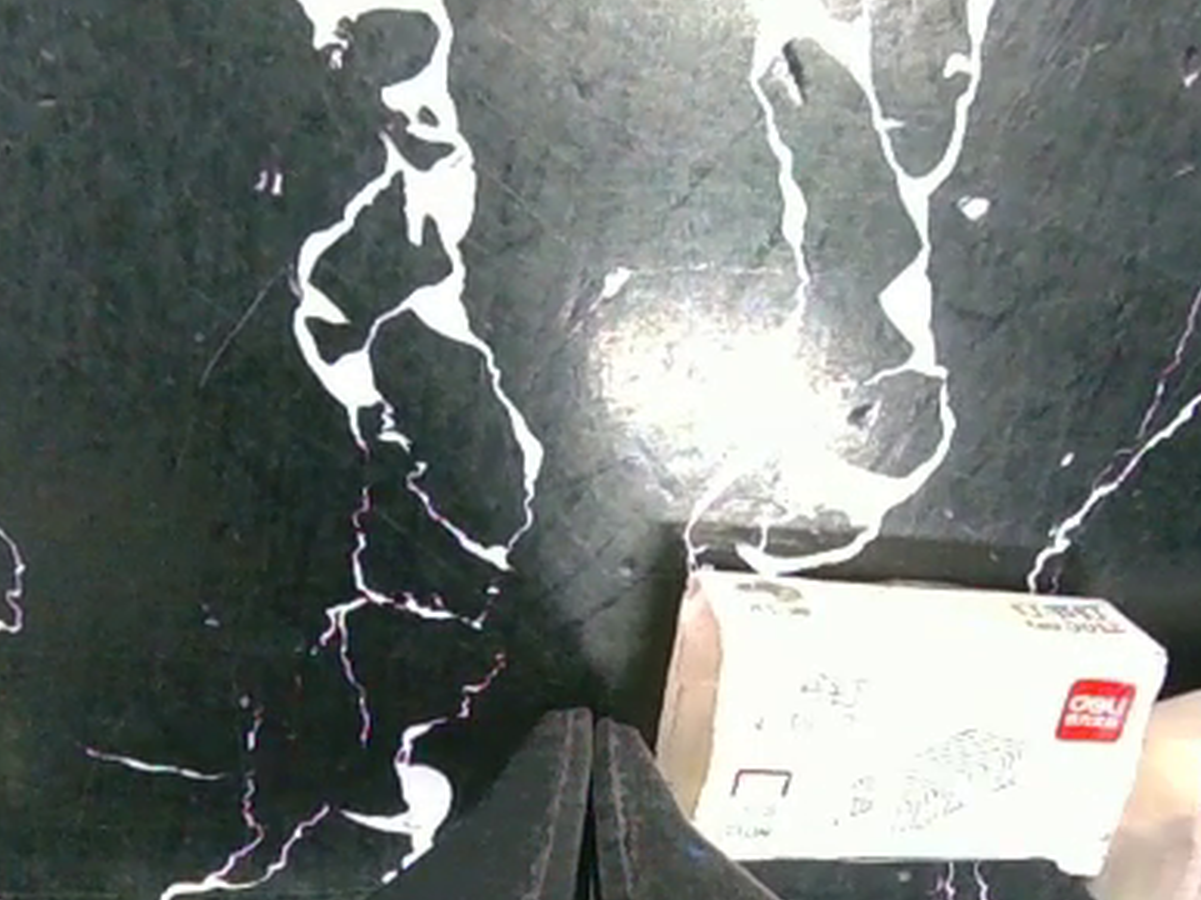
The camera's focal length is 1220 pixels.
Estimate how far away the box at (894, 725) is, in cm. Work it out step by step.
Real size: about 5.6 cm
Edges: (664, 710), (1140, 743)
Size in the image = sqrt((1140 - 664)^2 + (743 - 710)^2) = 477 px
Depth = focal length * real size / size in the image = 1220 * 5.6 / 477 = 14.3 cm
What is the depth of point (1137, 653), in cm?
13.9
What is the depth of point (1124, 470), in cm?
14.7
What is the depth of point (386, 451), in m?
0.13
